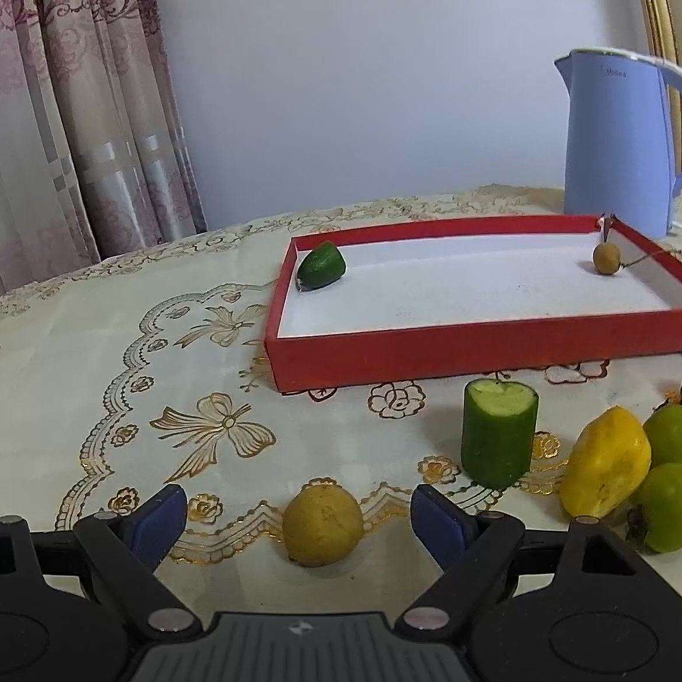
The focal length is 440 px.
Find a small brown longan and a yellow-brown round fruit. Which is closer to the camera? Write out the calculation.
Small brown longan: pixel (606, 255), depth ≈ 28.7 cm
Yellow-brown round fruit: pixel (322, 526), depth ≈ 14.5 cm
Comparison: 14.5 < 28.7
Closer to the camera: yellow-brown round fruit
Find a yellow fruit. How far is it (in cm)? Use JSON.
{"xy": [606, 462], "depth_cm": 13.0}
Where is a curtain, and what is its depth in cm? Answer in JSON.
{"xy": [70, 116], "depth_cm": 66.5}
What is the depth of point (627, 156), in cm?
33.9
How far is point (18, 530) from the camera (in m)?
0.081
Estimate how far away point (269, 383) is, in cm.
25.5
